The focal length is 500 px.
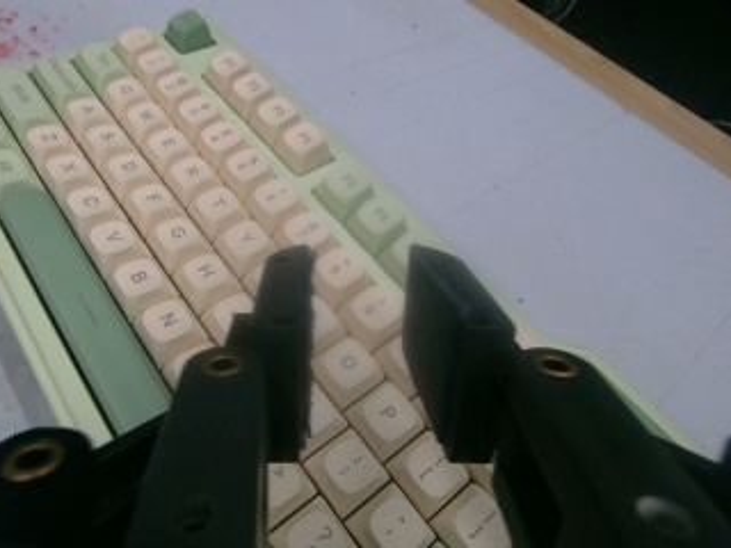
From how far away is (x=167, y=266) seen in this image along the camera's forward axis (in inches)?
6.35

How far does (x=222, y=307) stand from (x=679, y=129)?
1.191 ft

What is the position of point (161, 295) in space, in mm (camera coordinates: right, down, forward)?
(-65, 7, 152)

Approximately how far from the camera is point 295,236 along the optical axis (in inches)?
6.82

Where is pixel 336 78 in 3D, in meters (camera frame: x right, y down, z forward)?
(-0.018, -0.118, 0.298)

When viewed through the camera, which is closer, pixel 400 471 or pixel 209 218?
pixel 400 471

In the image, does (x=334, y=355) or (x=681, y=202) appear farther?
(x=681, y=202)

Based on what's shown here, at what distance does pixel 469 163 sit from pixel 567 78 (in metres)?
0.14

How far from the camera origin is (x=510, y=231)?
253 mm

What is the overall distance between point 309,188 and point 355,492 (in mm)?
114

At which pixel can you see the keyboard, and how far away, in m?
[119, 229], 0.161 m

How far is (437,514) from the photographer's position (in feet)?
0.44

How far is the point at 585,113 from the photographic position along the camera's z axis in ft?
1.11

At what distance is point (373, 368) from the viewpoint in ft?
0.50

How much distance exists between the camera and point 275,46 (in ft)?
0.99

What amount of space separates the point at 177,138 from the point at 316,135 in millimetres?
56

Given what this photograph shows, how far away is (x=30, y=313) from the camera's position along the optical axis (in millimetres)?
145

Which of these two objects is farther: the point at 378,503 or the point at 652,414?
the point at 652,414
